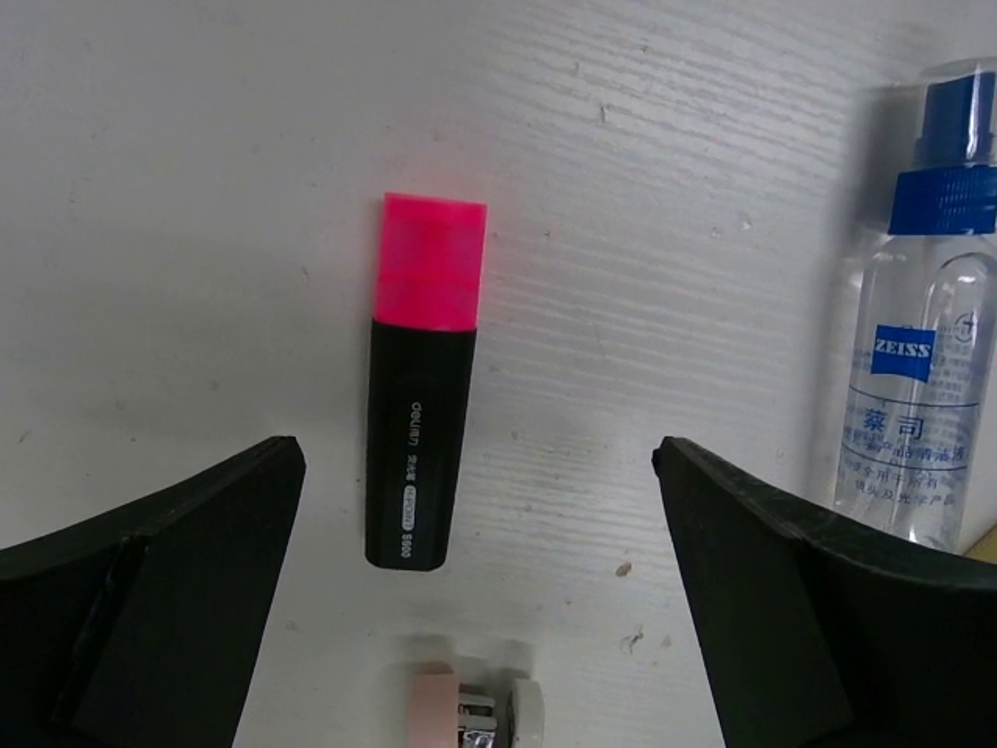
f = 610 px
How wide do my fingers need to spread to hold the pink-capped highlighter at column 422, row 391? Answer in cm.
about 2.7 cm
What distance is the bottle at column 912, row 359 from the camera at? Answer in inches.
about 6.1 in
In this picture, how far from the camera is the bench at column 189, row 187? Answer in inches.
about 6.2 in
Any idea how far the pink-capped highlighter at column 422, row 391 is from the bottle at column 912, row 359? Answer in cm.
about 12.7 cm
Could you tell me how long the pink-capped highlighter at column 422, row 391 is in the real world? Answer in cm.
about 10.4 cm
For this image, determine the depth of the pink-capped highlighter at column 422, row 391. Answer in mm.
about 160 mm
